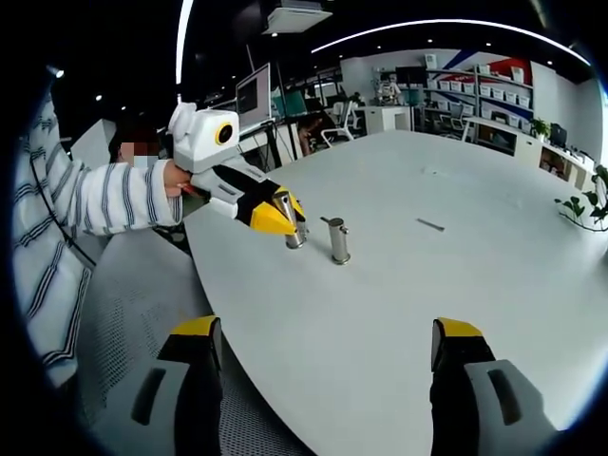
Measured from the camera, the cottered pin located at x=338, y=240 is 254 millimetres away.
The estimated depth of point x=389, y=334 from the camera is 180 millimetres.
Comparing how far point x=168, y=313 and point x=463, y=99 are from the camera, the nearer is point x=168, y=313.
